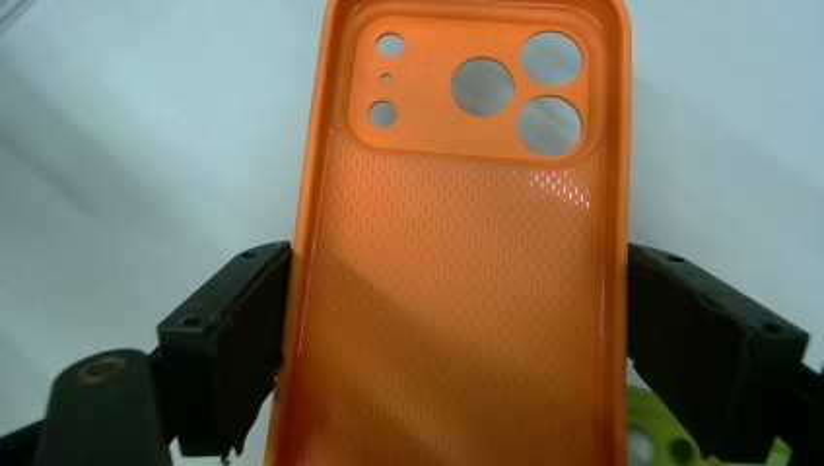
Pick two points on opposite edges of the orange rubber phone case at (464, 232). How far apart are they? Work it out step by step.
Real size ~ 6.7 cm
Edges: (299, 230), (625, 234)
Size in pixels = sqrt((625 - 299)**2 + (234 - 230)**2) = 326 px
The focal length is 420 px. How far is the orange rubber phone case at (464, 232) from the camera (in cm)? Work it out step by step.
Depth = focal length * real size / size in pixels = 420 * 6.7 / 326 = 8.6 cm
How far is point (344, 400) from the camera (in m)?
0.085
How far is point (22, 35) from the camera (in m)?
0.163
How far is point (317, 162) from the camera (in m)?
0.090
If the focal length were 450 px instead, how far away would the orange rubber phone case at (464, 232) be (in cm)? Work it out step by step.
Depth = focal length * real size / size in pixels = 450 * 6.7 / 326 = 9.2 cm
